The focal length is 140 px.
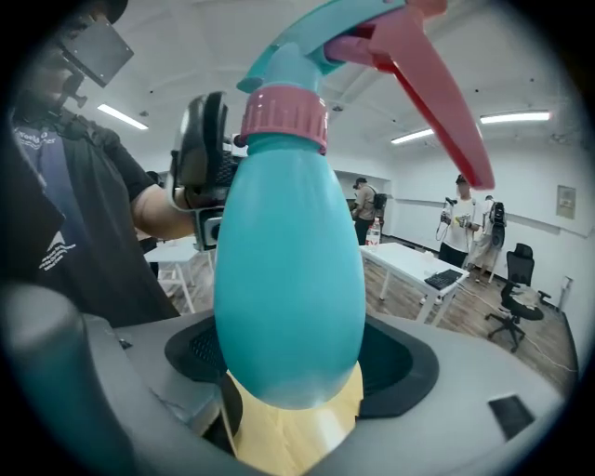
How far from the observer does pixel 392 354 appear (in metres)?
0.080

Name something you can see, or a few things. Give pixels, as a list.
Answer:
- teal spray bottle (288,271)
- pink collar (284,117)
- pink trigger (437,112)

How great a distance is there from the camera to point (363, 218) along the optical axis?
253.8cm
